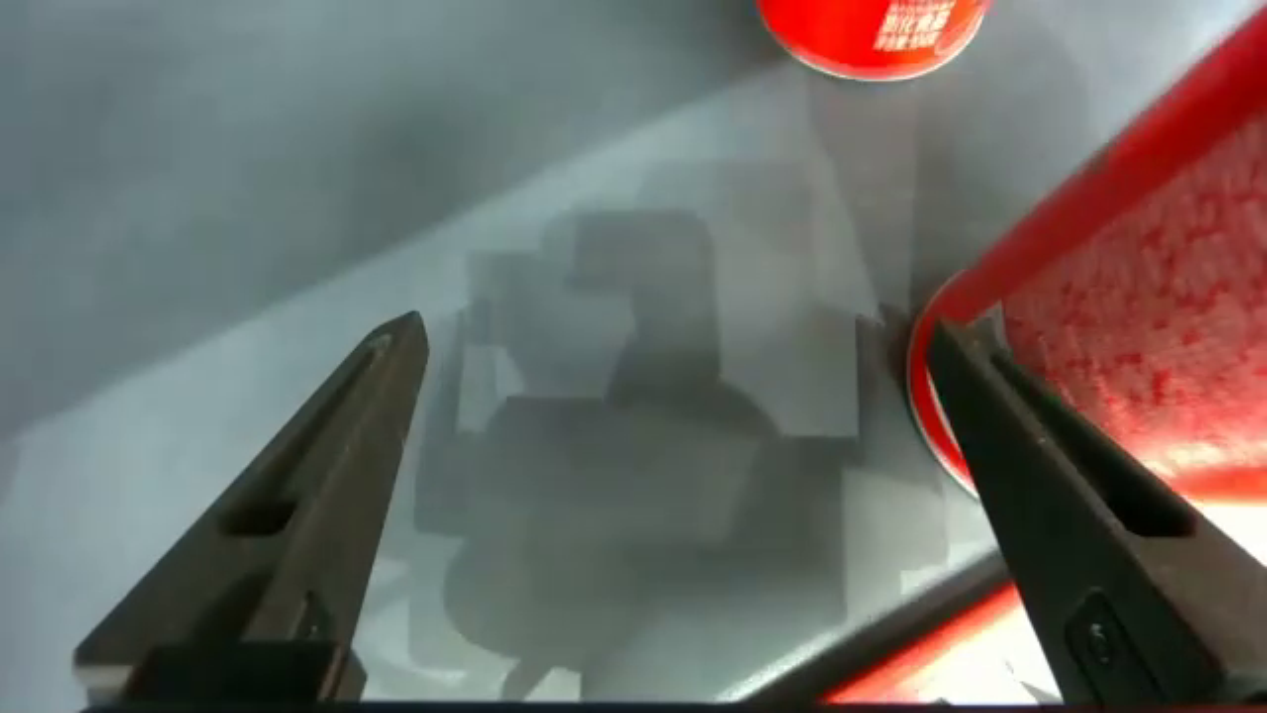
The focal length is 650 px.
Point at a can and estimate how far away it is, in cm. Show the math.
Location: (874, 40)
Edges: (779, 40), (969, 40)
Apparent size = 969 - 779 = 190 px
Physical size ≈ 5.3 cm
Depth = focal length * physical size / apparent size = 650 * 5.3 / 190 = 18.1 cm
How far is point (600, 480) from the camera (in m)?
0.159
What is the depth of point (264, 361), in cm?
17.2
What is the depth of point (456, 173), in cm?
18.6
